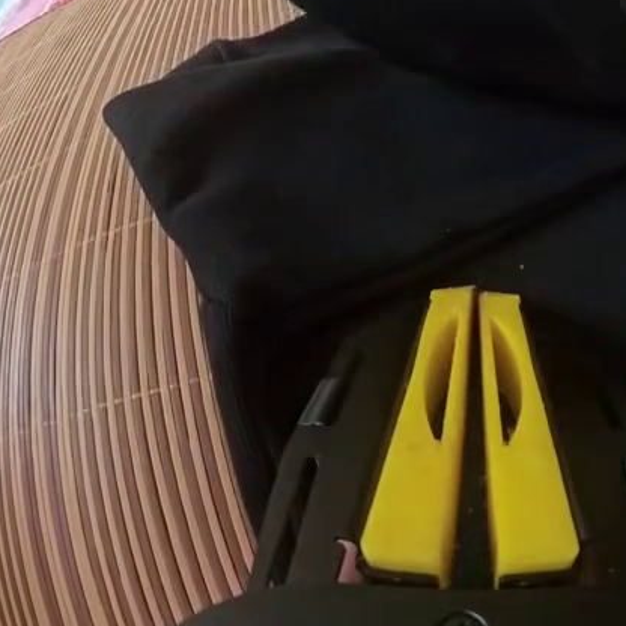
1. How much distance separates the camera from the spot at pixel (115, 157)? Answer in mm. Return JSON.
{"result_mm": 301}
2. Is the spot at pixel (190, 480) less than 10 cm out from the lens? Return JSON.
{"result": false}
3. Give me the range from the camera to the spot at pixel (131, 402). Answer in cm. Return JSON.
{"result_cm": 21.0}
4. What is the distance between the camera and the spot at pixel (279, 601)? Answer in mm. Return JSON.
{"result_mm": 54}
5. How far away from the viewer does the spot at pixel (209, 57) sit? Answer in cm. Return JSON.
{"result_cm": 29.0}
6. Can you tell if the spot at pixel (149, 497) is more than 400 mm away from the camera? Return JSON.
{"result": false}
